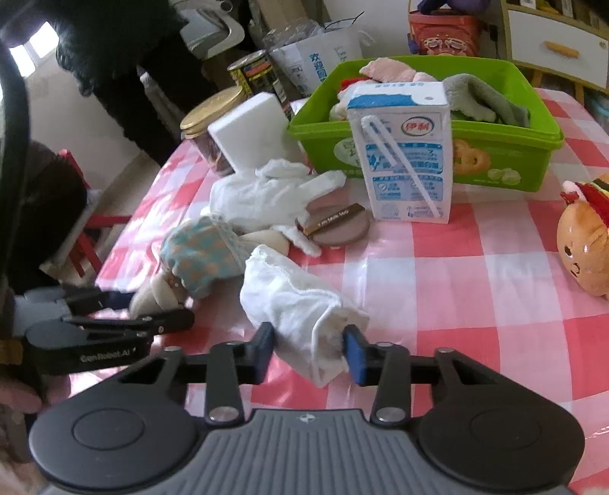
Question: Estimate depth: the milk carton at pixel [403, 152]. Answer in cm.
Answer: 16.6

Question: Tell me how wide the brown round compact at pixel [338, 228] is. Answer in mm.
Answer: 57

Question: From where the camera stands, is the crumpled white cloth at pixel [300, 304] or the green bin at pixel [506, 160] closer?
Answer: crumpled white cloth

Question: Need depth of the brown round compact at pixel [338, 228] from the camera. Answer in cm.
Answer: 22.3

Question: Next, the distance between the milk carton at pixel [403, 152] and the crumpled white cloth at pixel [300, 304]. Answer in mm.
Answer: 117

